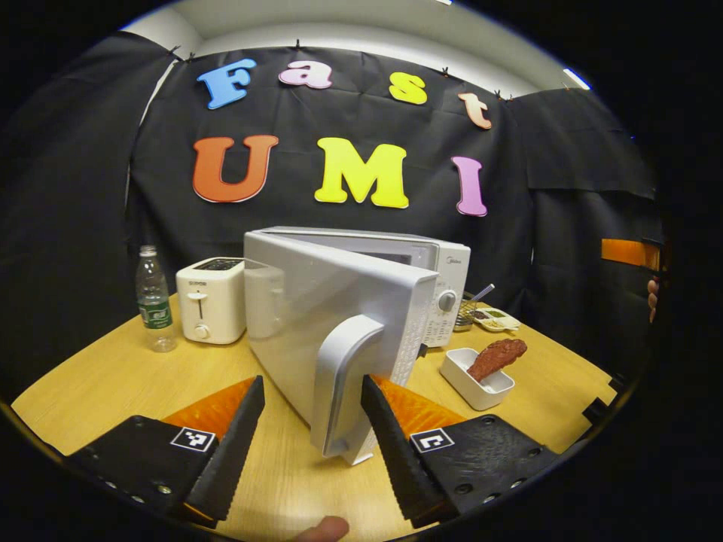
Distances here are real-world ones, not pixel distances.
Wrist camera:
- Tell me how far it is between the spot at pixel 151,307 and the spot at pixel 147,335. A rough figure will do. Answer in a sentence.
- I get 3 inches.
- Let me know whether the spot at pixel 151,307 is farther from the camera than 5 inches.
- yep
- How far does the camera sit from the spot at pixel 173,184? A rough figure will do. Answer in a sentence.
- The depth is 22 inches.
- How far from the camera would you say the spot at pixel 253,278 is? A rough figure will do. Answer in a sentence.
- It's 12 inches away.
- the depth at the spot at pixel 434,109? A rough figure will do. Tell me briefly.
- Maybe 32 inches.
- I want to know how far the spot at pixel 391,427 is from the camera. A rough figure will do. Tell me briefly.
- 3 inches.
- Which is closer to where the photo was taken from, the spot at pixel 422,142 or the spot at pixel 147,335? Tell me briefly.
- Looks like the spot at pixel 147,335.
